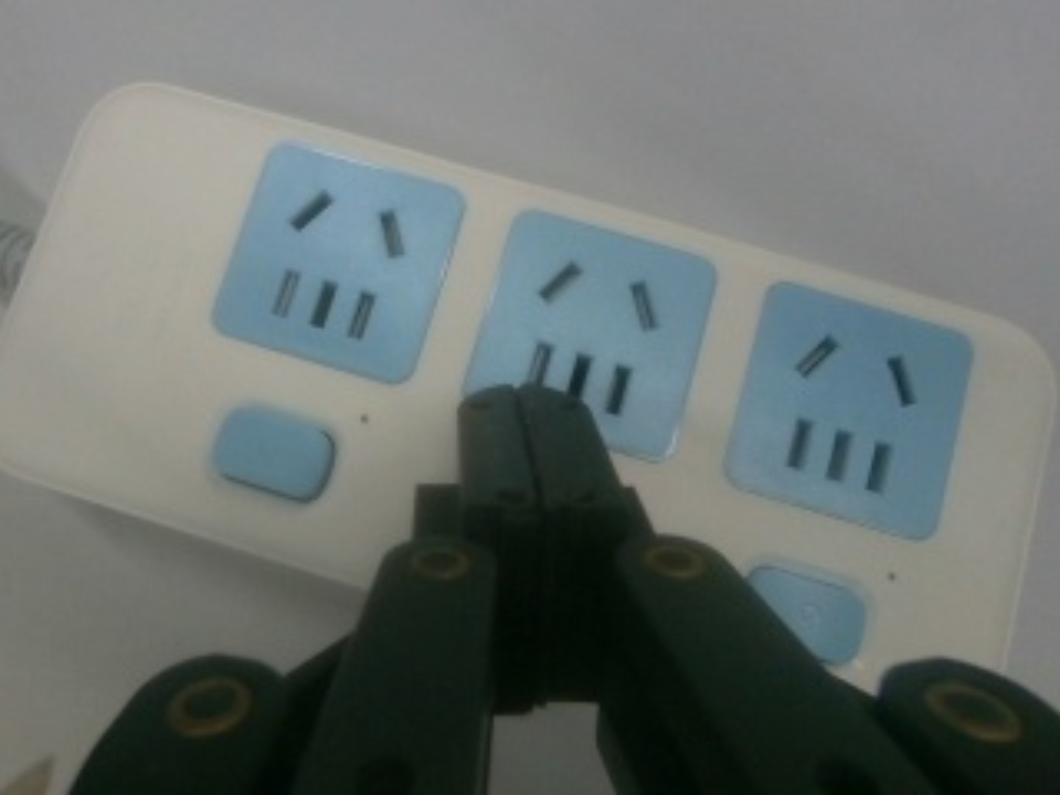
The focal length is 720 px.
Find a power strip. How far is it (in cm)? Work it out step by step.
Location: (296, 279)
Endpoints: (27, 269), (1026, 546)
Apparent size = sqrt((1026 - 27)**2 + (546 - 269)**2) = 1037 px
Physical size ~ 16.4 cm
Depth = focal length * physical size / apparent size = 720 * 16.4 / 1037 = 11.4 cm
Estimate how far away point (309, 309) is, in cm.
11.5
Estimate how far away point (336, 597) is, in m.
0.14
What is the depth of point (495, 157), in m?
0.15
